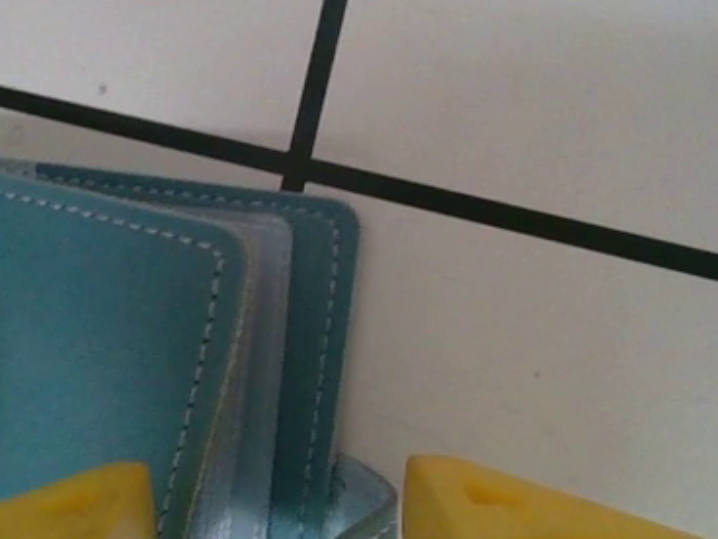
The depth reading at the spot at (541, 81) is 11.8cm.
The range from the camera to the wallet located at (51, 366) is 11.0cm.
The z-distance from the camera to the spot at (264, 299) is 11.0cm.
